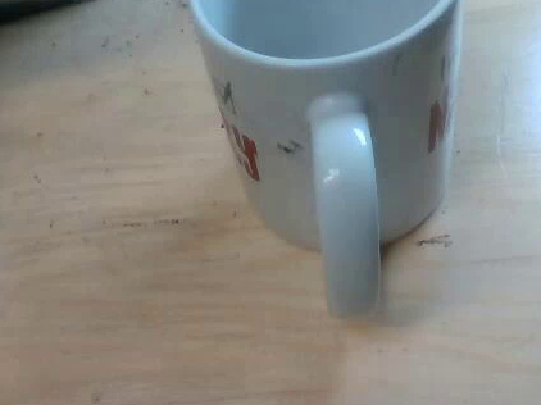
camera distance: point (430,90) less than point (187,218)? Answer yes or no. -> yes
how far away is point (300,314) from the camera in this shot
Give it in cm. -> Point (300,314) appears at a camera distance of 27.0cm.
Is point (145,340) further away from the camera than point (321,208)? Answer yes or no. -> yes
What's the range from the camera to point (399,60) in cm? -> Relative to the camera, point (399,60) sits at a depth of 21.5cm.
